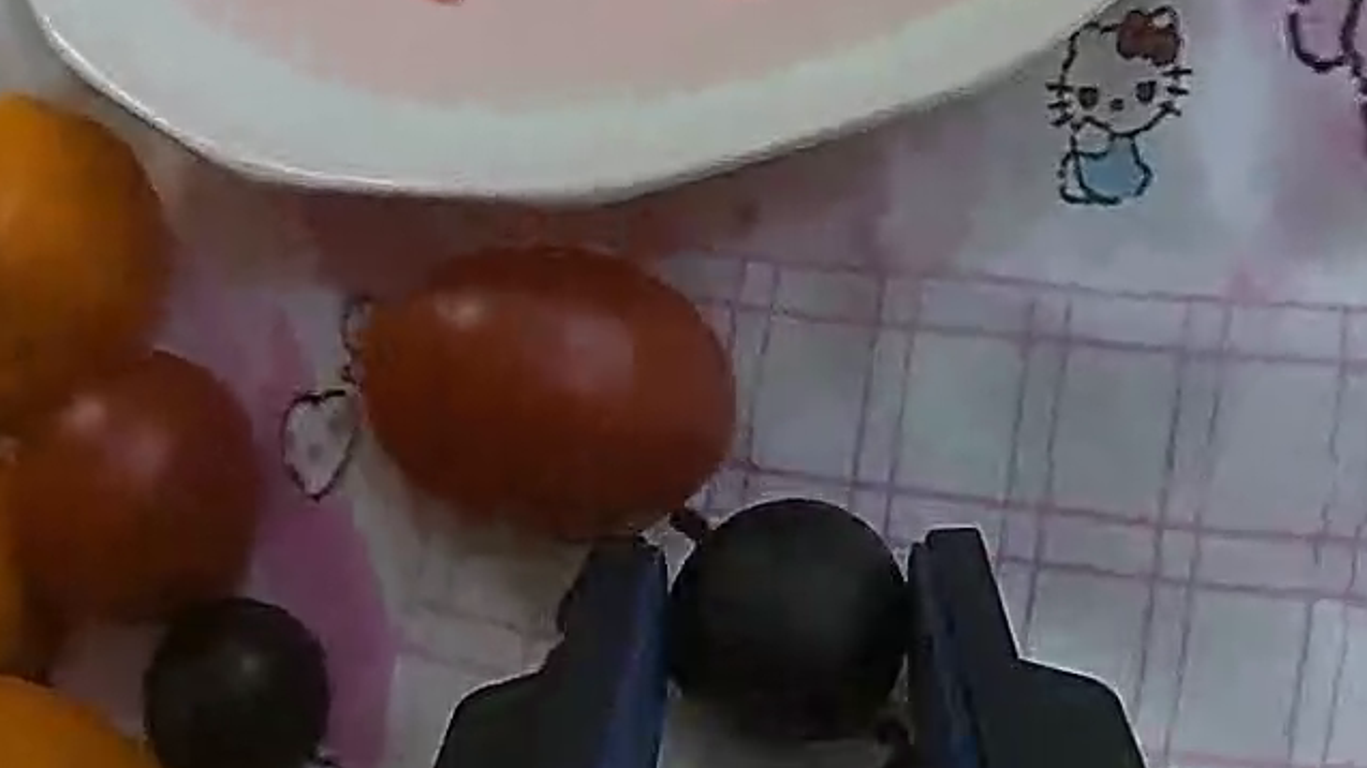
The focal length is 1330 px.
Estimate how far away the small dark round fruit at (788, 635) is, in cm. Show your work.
True span ~ 2.2 cm
Endpoints: (788, 500), (788, 739)
Span in the image = 739 - 500 = 239 px
Depth = focal length * true span / span in the image = 1330 * 2.2 / 239 = 12.2 cm
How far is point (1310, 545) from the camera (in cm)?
12.0
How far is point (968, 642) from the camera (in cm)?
9.9
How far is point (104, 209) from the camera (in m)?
0.145
